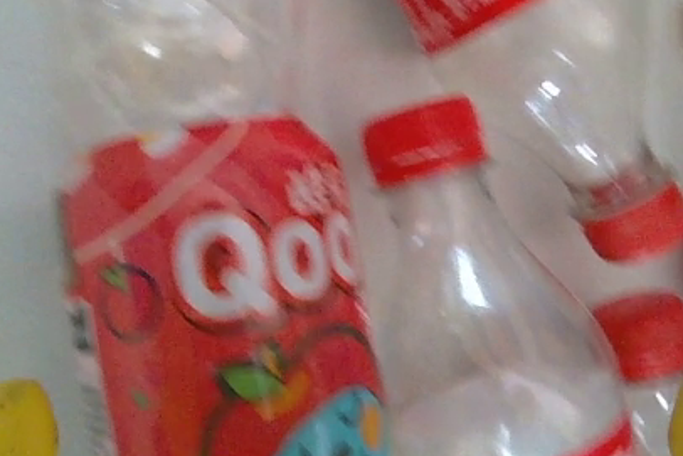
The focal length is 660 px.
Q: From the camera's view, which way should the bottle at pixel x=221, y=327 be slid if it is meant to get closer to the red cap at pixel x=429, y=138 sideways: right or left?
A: Right
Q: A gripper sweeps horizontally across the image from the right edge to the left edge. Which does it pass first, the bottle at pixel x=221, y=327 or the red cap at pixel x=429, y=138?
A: The red cap
